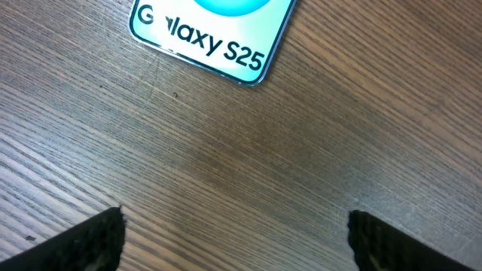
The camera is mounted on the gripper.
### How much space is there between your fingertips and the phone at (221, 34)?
86mm

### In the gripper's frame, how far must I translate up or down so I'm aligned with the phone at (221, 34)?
65mm up

